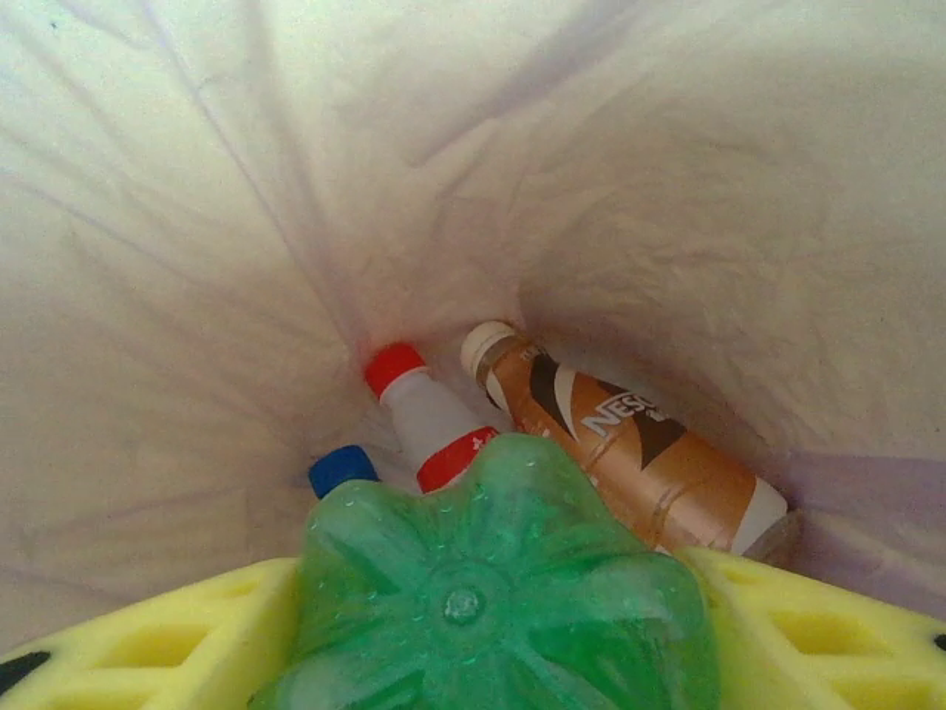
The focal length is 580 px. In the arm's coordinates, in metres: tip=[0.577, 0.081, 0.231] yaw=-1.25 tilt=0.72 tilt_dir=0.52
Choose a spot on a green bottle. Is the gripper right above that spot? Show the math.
Green bottle: pixel (495, 593)
Going straight down, the gripper lands at: (487, 581)
Gap right in the picture ≈ 0.004 m
Gap up in the picture ≈ 0.001 m
Picture right, in the arm's axes = (cos(yaw), sin(yaw)) = (cos(-1.25), sin(-1.25)) = (0.315, -0.949)
Picture up, in the arm's axes = (-sin(yaw), cos(yaw)) = (0.949, 0.315)
Move = gap right · picture right + gap up · picture up = 0.004 · (0.315, -0.949) + 0.001 · (0.949, 0.315) = (0.002, -0.003) m
Goal = tip + move = (0.577, 0.081) + (0.002, -0.003) = (0.579, 0.078) m
Length of the move = √(0.002² + (-0.003)²) = 0.004 m
Lined up (within 0.02 m)? 0.004 < 0.02, so yes
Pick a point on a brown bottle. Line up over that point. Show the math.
Brown bottle: pixel (636, 445)
Going straight down, the gripper lands at: (487, 581)
Gap right in the picture ≈ 0.036 m
Gap up in the picture ≈ 0.035 m
Picture right, in the arm's axes = (cos(yaw), sin(yaw)) = (cos(-1.25), sin(-1.25)) = (0.315, -0.949)
Picture up, in the arm's axes = (-sin(yaw), cos(yaw)) = (0.949, 0.315)
Move = gap right · picture right + gap up · picture up = 0.036 · (0.315, -0.949) + 0.035 · (0.949, 0.315) = (0.045, -0.023) m
Goal = tip + move = (0.577, 0.081) + (0.045, -0.023) = (0.622, 0.058) m
Length of the move = √(0.045² + (-0.023)²) = 0.051 m
Lined up before the move (within 0.02 m)? 0.051 ≥ 0.02, so no
